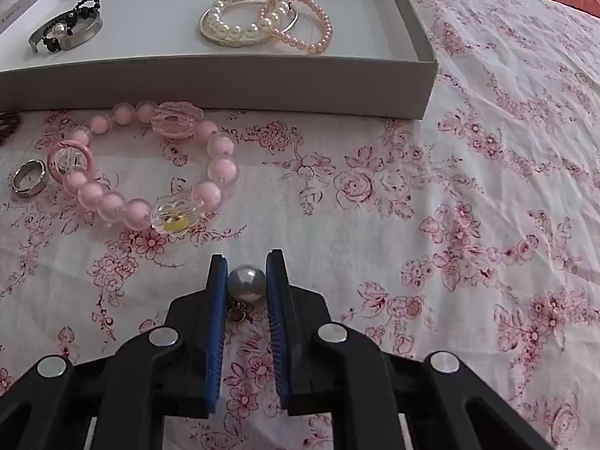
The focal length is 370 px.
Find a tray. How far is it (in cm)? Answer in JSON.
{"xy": [371, 83], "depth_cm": 15.5}
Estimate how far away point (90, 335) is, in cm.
11.5
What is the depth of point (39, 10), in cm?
29.8
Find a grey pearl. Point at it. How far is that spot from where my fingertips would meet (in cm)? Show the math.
Where the fingertips would meet: at (250, 274), depth ≈ 12.9 cm
Grey pearl: at (246, 282), depth ≈ 11.8 cm
Forward = object depth - fingertip depth = 11.8 - 12.9 = -1.1 cm
Right of the fingertips ≈ -0.1 cm
Down from the fingertips ≈ -0.1 cm
Total distance = sqrt(forward^2 + right^2 + down^2) = sqrt((-1.1)^2 + (-0.1)^2 + (-0.1)^2) = 1.1 cm
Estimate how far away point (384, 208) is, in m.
0.140
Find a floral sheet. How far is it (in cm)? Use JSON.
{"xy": [536, 231], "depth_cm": 12.2}
